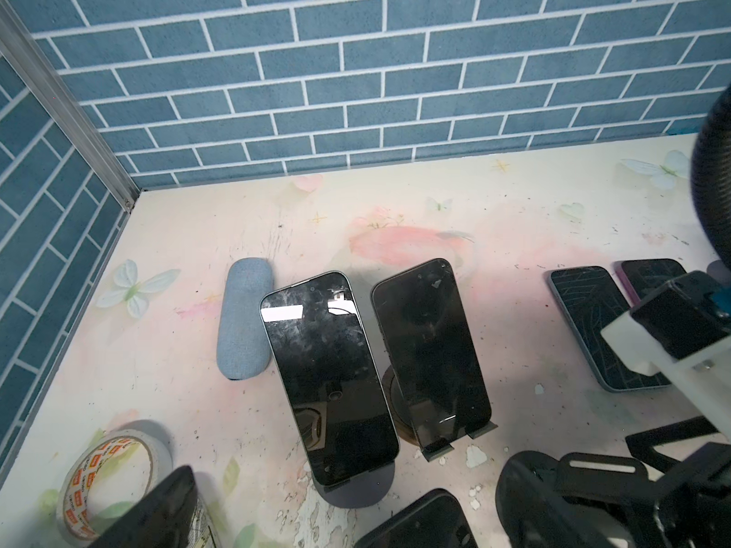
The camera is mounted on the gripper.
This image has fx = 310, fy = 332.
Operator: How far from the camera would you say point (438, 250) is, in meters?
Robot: 0.456m
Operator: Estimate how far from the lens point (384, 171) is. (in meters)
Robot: 0.571m
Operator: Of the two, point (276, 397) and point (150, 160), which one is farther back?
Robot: Point (150, 160)
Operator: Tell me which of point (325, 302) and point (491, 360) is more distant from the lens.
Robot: Point (491, 360)
